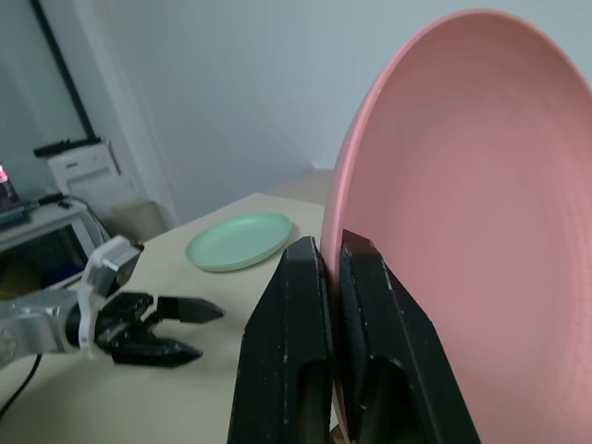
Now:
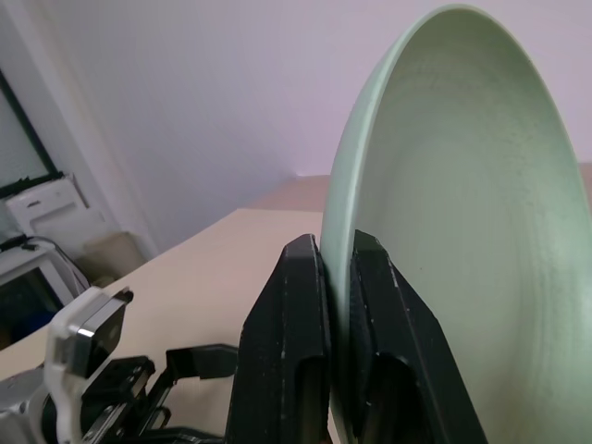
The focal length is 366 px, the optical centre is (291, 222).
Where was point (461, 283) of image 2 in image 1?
hidden
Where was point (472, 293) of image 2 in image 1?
hidden
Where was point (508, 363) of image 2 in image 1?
hidden
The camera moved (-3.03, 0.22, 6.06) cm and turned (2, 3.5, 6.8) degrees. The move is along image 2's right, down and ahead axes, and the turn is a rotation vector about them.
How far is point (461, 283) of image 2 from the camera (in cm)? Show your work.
In image 1: hidden, so can't triangulate
Depth by eye ≈ 15.2 cm
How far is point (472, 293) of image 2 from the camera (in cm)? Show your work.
In image 1: hidden, so can't triangulate
Depth by eye ≈ 15.6 cm
